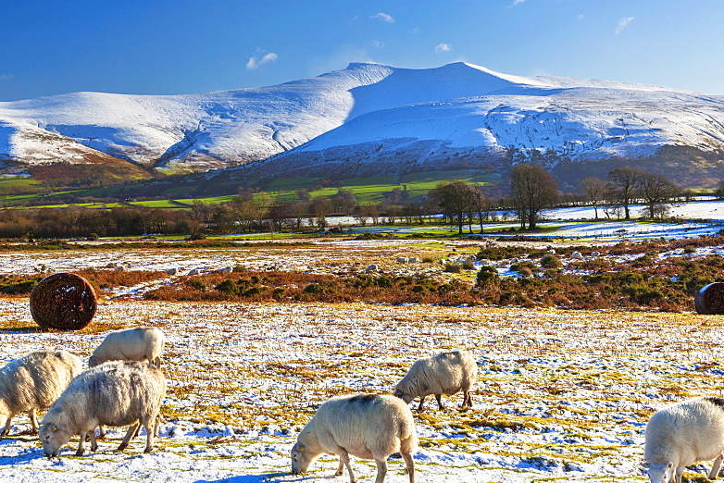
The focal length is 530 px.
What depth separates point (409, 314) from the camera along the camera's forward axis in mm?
27901

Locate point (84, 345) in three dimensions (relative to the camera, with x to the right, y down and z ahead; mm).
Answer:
(-9387, 3533, 17519)

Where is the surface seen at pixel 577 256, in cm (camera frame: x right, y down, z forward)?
(2207, 161, 5588)

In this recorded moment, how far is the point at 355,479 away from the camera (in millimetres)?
7909

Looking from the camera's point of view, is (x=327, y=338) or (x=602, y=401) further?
(x=327, y=338)

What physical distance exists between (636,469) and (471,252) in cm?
5681

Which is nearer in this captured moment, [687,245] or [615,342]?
[615,342]

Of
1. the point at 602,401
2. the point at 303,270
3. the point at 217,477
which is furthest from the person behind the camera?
the point at 303,270

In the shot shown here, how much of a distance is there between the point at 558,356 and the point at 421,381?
24.8ft

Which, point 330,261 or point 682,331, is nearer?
point 682,331

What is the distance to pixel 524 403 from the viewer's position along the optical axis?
12405 millimetres

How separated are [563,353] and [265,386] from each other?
1023cm

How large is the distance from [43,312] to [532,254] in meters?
48.9

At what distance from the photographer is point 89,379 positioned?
8783mm

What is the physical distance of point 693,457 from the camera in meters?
8.11

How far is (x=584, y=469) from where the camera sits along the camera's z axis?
8777 millimetres

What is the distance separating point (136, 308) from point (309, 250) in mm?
43498

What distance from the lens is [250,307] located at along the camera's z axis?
2979 cm

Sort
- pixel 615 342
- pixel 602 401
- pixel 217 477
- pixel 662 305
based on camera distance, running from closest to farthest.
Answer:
pixel 217 477
pixel 602 401
pixel 615 342
pixel 662 305

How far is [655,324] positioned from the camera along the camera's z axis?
24.8 m

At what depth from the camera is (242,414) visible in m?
11.1

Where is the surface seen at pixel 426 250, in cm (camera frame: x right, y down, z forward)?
(821, 118, 6905)

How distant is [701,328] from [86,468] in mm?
24399
